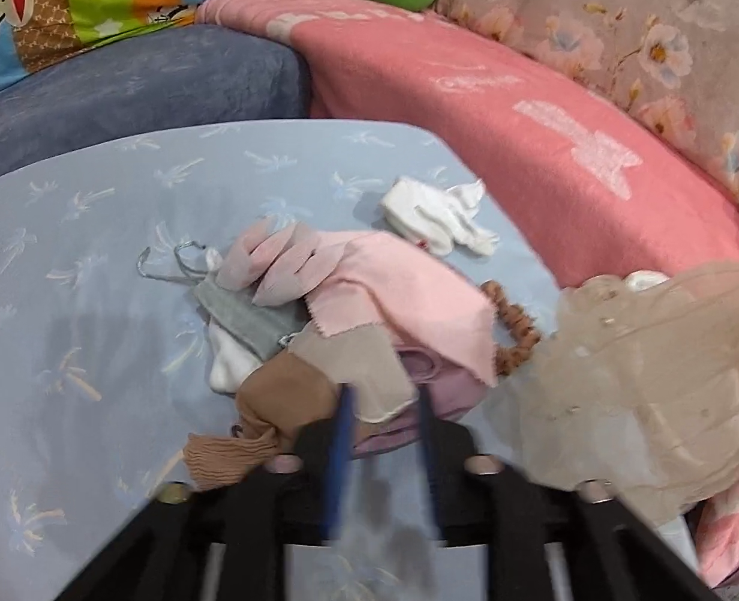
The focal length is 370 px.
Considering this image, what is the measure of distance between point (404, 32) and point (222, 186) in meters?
0.595

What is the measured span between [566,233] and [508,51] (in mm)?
689

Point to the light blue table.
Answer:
[50,298]

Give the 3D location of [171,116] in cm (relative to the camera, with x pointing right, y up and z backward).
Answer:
(-31.0, 28.3, -46.1)

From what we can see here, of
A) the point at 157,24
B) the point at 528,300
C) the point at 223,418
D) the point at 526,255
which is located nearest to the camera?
the point at 223,418

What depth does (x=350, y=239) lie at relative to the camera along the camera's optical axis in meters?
0.222

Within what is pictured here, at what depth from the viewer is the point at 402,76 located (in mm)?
475

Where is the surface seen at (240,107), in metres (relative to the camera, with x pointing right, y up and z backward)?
(-0.232, 0.338, -0.560)

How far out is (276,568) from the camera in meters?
0.049

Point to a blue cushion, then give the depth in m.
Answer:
[110,100], 0.380 m

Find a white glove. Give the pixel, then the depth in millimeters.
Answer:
(433, 214), 293 millimeters

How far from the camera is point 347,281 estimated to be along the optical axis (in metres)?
0.197

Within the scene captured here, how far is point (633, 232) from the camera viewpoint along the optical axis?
14.36 inches

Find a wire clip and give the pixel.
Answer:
[161, 279]

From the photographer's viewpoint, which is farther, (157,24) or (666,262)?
(157,24)

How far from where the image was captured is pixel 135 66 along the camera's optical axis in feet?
1.530

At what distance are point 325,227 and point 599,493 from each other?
26.0 cm

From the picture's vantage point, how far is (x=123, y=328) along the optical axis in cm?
19.7

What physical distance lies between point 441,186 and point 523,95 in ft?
1.130

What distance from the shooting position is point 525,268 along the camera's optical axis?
0.314 metres

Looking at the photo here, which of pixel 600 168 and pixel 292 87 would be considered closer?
pixel 600 168
